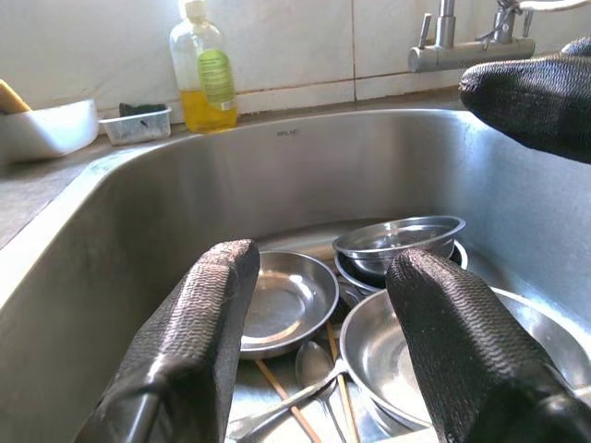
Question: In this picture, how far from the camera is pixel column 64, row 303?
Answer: 224 mm

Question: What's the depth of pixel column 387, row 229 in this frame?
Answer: 529 mm

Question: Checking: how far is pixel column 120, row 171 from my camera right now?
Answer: 384 mm

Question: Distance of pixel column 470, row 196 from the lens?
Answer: 478 mm

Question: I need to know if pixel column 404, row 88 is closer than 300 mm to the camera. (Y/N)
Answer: N

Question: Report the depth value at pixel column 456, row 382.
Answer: 67 mm

